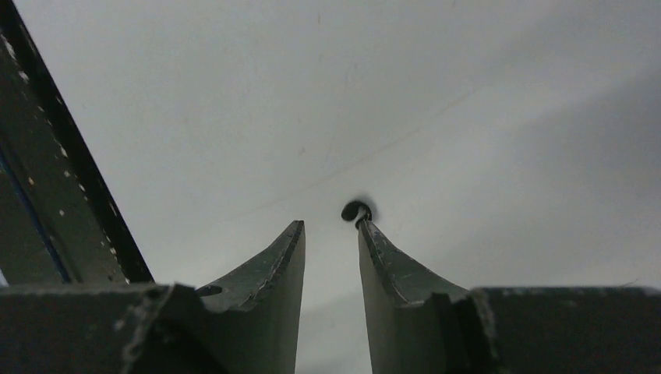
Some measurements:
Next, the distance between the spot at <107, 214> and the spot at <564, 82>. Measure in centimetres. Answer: Around 42 centimetres.
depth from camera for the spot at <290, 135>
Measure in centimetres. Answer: Maybe 29 centimetres.
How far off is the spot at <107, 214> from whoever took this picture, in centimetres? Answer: 32 centimetres, roughly.
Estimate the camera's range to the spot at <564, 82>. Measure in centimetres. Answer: Around 26 centimetres.
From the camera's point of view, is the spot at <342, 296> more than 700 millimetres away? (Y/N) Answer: N
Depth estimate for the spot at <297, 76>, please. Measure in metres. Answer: 0.28 metres or so.
